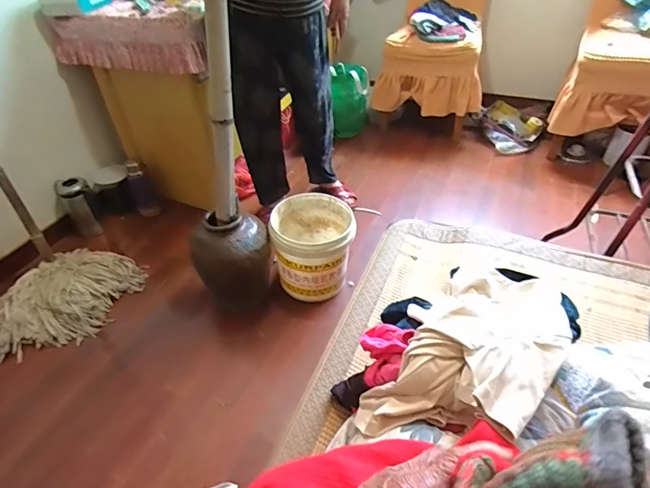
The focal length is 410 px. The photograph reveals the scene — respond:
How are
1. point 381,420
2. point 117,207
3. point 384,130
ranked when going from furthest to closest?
1. point 384,130
2. point 117,207
3. point 381,420

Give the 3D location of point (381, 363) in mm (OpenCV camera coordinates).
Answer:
(79, 168, 577)

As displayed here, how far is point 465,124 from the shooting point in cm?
204.5

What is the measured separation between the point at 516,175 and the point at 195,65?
4.636 ft

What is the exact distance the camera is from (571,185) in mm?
1807

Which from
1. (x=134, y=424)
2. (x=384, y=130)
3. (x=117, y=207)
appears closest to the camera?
(x=134, y=424)

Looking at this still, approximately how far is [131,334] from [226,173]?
0.576 metres

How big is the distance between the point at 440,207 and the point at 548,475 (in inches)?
60.04

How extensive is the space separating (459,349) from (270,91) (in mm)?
1027

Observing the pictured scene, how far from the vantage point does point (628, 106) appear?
5.676ft

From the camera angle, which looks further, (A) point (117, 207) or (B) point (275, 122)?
(A) point (117, 207)

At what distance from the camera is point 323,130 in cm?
142.0

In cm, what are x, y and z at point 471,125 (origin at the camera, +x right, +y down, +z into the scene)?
(72.5, -59.0, 204.9)

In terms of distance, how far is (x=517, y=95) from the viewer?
2.254 meters

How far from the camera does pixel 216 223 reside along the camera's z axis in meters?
1.130

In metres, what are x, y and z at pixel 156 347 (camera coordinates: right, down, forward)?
(-0.501, 0.305, 1.188)

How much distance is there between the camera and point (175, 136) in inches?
58.20

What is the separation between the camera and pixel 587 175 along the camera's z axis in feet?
6.084

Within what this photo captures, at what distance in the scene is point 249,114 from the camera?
1.296 metres

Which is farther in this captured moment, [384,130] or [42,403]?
[384,130]

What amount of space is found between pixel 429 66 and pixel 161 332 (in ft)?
5.200

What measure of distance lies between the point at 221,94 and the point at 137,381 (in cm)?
79.5

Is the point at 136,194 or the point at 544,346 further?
the point at 136,194
